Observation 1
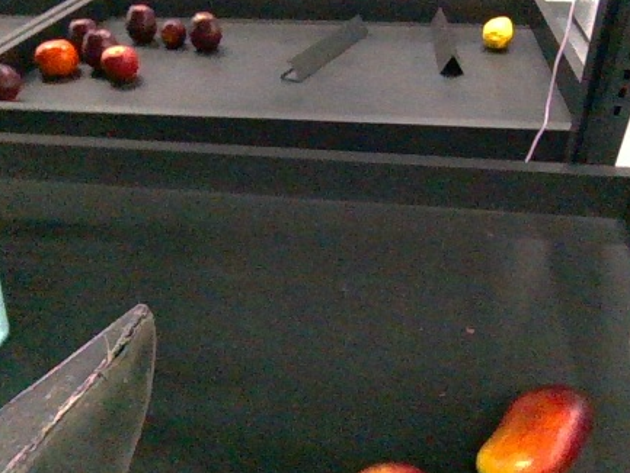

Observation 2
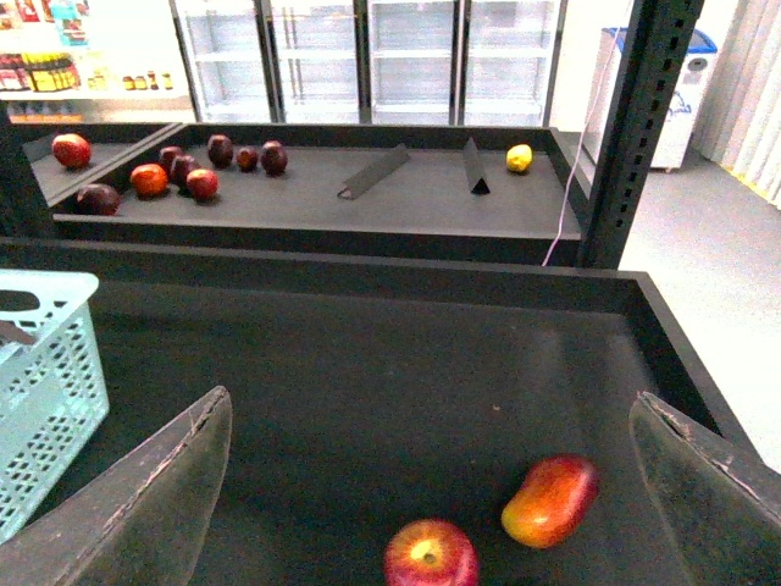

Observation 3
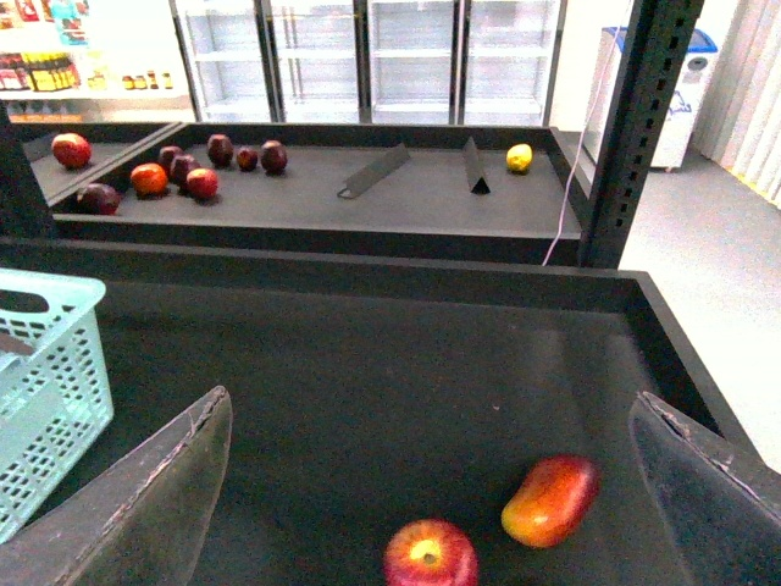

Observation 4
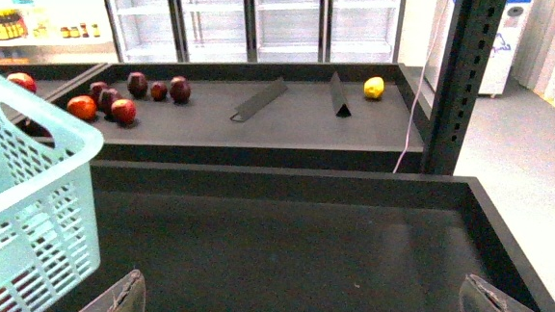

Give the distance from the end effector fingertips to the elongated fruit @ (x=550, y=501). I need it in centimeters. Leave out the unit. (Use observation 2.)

41.9

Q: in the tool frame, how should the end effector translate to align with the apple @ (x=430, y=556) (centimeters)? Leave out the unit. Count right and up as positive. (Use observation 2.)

+2.5, -32.1

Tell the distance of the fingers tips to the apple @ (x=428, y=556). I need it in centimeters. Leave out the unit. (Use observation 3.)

36.2

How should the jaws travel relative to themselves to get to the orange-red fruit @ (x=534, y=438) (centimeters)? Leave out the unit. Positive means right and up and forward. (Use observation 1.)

+14.2, -32.4, +22.6

